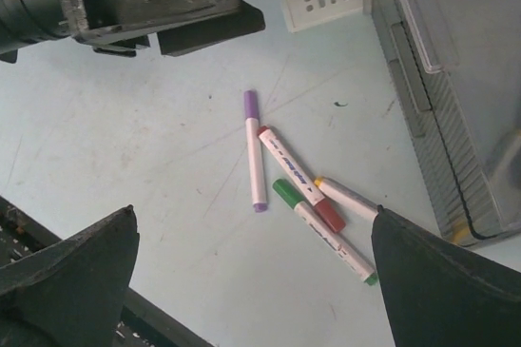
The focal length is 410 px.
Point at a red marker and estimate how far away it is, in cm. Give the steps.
Position in the image: (303, 182)
Edge pixels: (261, 127), (341, 230)
Span in the image = √((341 − 261)² + (230 − 127)²) = 130 px
True span ≈ 12.2 cm
Depth = focal length × true span / span in the image = 410 × 12.2 / 130 = 38.5 cm
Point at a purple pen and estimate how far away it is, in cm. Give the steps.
Position in the image: (250, 96)
Edge pixels: (249, 90), (260, 212)
Span in the image = √((260 − 249)² + (212 − 90)²) = 122 px
True span ≈ 12.5 cm
Depth = focal length × true span / span in the image = 410 × 12.5 / 122 = 42.0 cm
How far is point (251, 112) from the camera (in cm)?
40.7
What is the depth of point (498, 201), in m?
0.19
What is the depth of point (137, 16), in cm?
21.3
